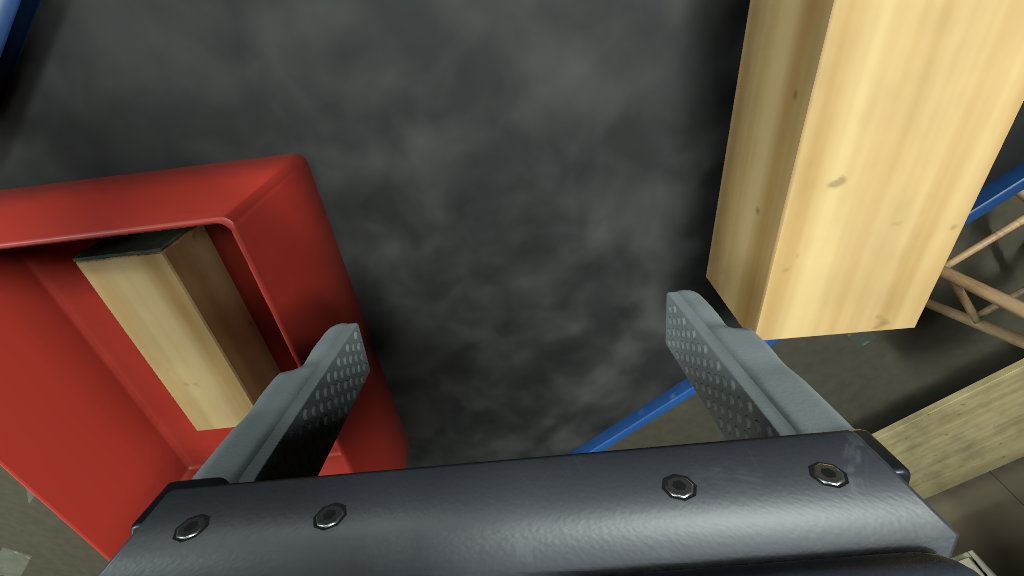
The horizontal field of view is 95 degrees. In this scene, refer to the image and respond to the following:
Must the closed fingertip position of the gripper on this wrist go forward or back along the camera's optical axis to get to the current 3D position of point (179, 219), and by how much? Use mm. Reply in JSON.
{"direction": "forward", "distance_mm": 31}

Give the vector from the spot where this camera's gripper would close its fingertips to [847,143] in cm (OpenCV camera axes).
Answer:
(14.4, -7.8, 3.8)

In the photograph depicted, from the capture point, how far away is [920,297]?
0.247 metres

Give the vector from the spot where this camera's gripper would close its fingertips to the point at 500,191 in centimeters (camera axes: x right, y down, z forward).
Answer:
(-0.7, -7.4, 12.0)

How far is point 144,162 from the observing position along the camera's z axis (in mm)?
268

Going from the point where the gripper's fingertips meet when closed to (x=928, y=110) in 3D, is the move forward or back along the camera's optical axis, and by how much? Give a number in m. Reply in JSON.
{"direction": "forward", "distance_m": 0.032}

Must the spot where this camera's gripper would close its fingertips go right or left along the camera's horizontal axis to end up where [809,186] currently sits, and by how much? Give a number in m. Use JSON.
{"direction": "right", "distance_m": 0.134}

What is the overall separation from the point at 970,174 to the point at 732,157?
0.330 ft

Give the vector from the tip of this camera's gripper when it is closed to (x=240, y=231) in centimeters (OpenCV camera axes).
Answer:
(-11.5, -3.9, 3.4)

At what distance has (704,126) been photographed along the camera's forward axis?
0.265 meters

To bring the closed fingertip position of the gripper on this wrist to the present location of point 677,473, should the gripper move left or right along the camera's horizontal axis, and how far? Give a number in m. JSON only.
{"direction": "right", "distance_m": 0.024}

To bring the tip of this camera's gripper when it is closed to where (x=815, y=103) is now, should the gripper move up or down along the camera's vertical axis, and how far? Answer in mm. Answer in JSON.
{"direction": "up", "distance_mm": 91}

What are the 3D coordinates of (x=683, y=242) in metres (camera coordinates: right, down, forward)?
(0.112, -0.030, 0.305)

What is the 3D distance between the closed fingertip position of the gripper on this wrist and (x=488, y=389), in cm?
22.1

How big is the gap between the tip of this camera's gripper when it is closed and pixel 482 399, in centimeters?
23.0

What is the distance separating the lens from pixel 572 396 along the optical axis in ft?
1.246

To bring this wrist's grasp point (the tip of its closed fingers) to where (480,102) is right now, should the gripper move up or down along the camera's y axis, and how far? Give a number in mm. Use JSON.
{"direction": "up", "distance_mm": 117}

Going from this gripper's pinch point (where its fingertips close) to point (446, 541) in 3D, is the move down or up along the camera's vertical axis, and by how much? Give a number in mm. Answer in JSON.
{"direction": "down", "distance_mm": 18}

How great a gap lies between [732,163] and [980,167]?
4.05 inches

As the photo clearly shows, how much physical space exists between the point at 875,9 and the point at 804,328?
0.502 ft
